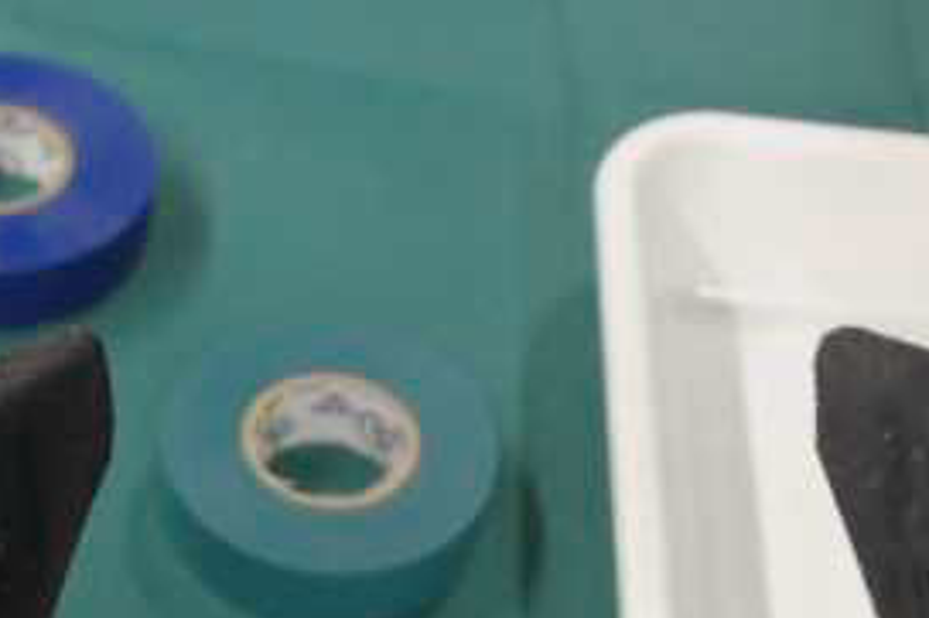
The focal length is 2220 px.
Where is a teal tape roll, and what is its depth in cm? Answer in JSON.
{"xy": [329, 455], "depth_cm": 47.1}
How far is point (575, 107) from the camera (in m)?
0.567
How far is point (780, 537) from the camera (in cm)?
48.1
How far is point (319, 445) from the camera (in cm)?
47.2
